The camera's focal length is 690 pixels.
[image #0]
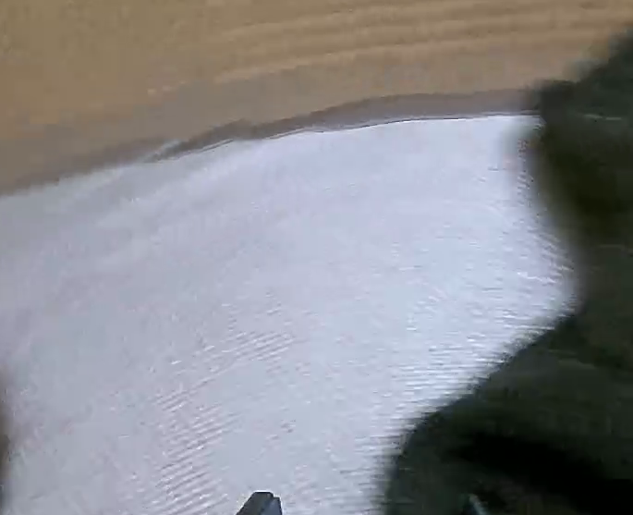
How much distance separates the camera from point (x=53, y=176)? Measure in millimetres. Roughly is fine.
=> 374
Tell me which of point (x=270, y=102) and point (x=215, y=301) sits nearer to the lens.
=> point (x=215, y=301)
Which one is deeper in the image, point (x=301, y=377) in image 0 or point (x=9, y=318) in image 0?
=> point (x=9, y=318) in image 0
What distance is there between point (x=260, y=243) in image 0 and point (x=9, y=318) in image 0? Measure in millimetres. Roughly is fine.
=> 104
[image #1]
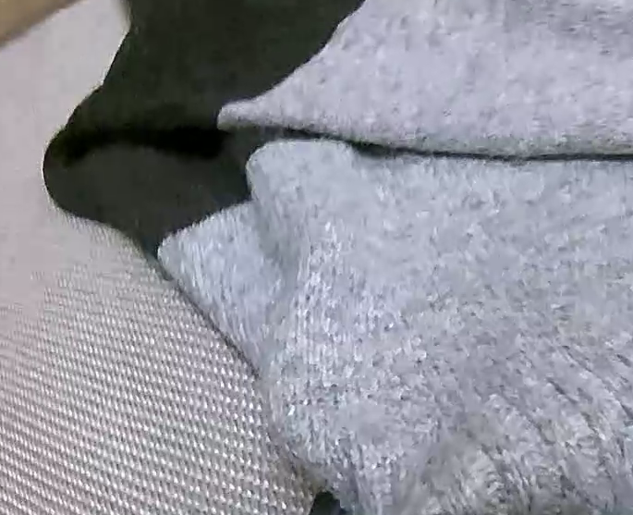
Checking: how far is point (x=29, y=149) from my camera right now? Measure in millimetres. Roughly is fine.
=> 335
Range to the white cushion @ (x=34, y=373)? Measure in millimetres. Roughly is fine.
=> 235
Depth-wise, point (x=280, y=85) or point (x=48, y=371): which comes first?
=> point (x=48, y=371)
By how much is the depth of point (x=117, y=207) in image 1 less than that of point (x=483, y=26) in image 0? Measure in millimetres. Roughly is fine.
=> 136
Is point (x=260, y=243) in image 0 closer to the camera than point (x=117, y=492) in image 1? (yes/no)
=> No
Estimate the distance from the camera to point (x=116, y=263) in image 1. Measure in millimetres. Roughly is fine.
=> 255
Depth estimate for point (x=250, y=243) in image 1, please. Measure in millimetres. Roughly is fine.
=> 228
